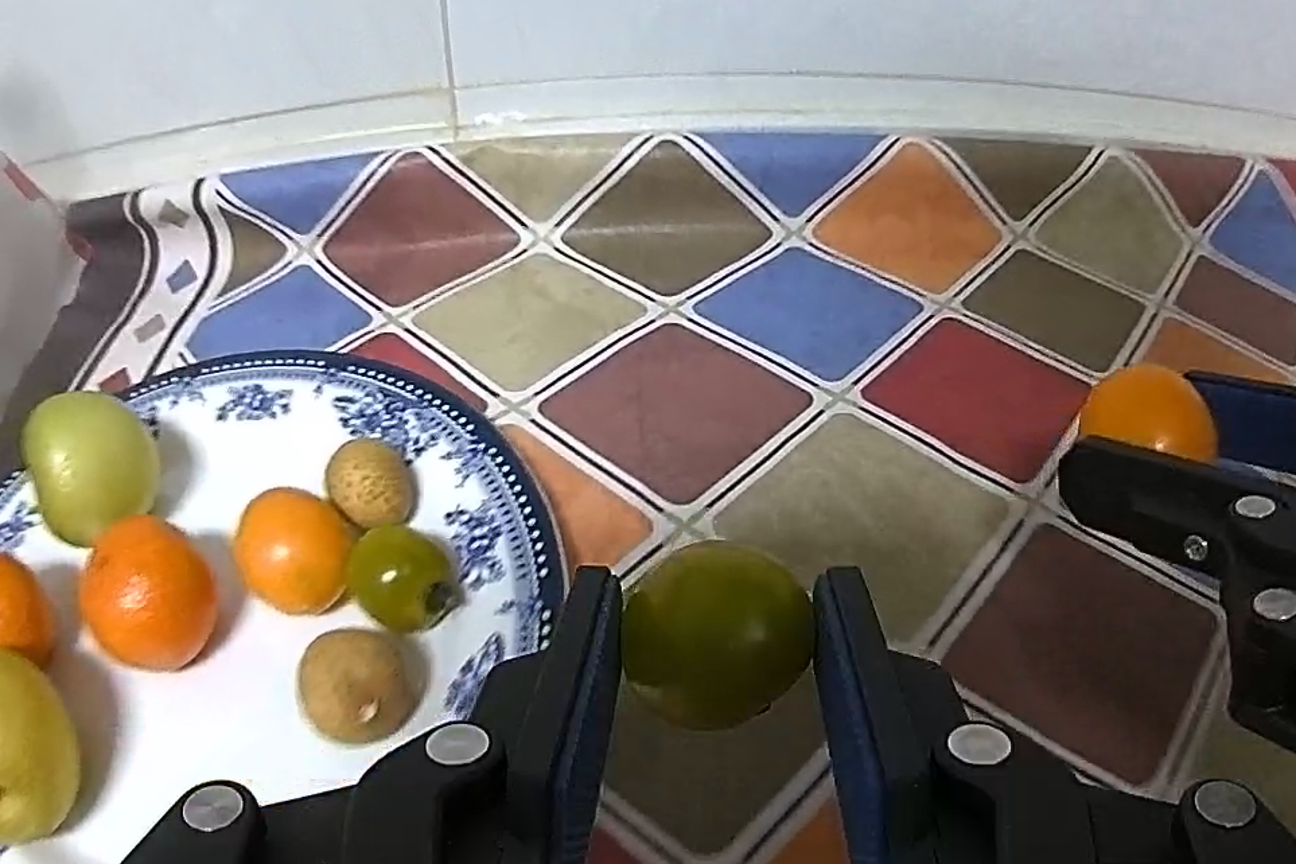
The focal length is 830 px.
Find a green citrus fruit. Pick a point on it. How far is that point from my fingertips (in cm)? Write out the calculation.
Where the fingertips would meet: pixel (714, 596), depth ~ 13.1 cm
Green citrus fruit: pixel (713, 629), depth ~ 11.0 cm
Forward = object depth - fingertip depth = 11.0 - 13.1 = -2.1 cm
Right of the fingertips ~ 0.0 cm
Down from the fingertips ~ -0.1 cm
Distance = sqrt(forward**2 + right**2 + down**2) = sqrt((-2.1)**2 + 0.0**2 + (-0.1)**2) = 2.1 cm
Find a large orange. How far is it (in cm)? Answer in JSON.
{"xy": [146, 592], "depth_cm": 16.7}
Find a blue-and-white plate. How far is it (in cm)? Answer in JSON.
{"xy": [257, 421], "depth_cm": 25.0}
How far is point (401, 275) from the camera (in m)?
0.33
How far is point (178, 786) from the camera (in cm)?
15.5
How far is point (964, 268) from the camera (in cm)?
35.3
